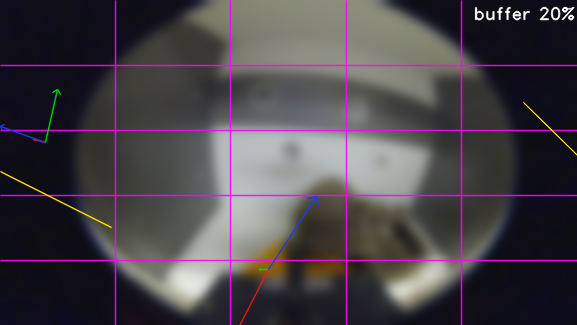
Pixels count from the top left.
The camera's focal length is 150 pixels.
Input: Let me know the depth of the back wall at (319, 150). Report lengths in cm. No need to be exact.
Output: approximately 28 cm
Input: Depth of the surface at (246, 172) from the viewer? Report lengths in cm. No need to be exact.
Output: approximately 30 cm
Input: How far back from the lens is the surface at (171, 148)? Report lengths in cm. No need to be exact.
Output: approximately 17 cm
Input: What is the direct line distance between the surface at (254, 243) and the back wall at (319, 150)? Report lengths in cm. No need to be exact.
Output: approximately 24 cm
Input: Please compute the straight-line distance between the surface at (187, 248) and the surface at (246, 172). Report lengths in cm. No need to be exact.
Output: approximately 22 cm
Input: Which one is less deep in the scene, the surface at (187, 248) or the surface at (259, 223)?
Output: the surface at (187, 248)
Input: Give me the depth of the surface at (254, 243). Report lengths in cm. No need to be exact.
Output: approximately 23 cm
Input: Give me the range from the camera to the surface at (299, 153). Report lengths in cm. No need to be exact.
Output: approximately 28 cm
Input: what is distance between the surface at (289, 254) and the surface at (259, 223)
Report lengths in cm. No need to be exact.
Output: approximately 22 cm
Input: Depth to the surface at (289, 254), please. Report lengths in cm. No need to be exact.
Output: approximately 9 cm
